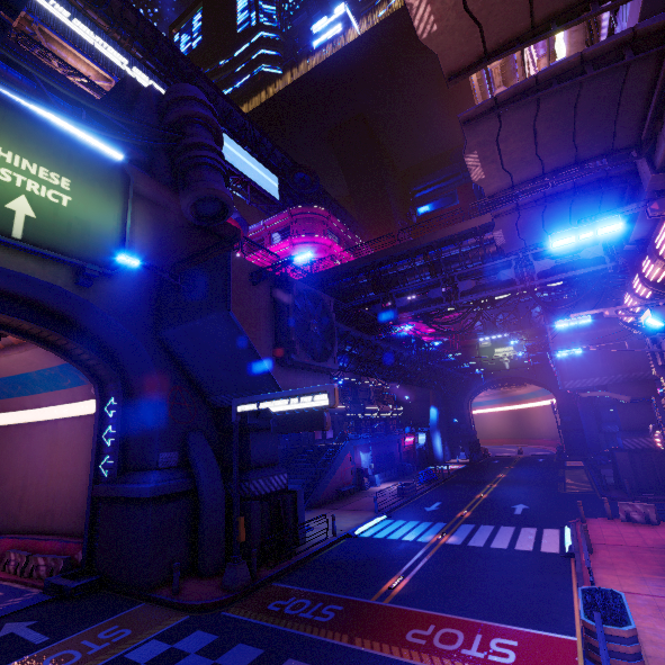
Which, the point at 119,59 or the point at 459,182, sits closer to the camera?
the point at 119,59

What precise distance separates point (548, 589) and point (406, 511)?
44.5 feet

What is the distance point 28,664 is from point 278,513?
9565 millimetres

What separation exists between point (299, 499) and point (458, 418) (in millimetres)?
45637

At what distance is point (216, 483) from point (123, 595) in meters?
5.23

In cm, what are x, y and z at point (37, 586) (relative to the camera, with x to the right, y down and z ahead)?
(-1311, 1132, 1588)

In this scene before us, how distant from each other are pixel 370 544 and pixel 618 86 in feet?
65.4

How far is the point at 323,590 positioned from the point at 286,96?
90.2 metres

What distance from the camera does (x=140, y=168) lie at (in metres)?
19.1

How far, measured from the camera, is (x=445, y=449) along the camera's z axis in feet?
180

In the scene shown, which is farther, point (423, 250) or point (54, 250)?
point (423, 250)

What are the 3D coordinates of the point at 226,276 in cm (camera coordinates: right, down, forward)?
(-448, -238, 1532)

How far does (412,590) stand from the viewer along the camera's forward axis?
12.8 m

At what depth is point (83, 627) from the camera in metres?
12.0

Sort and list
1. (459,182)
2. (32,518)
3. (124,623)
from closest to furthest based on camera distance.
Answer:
1. (124,623)
2. (32,518)
3. (459,182)

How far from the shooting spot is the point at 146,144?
56.5 ft

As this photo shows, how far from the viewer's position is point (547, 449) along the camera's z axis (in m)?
63.1

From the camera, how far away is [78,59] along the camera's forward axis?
33088mm

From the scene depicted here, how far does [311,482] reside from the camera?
31007 mm

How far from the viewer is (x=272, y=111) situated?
264 feet

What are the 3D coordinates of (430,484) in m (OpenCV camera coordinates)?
(9.42, 14.62, 34.40)

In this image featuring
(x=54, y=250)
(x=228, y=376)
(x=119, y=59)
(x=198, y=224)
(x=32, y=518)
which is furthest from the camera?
(x=119, y=59)

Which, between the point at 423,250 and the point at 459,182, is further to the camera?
the point at 459,182
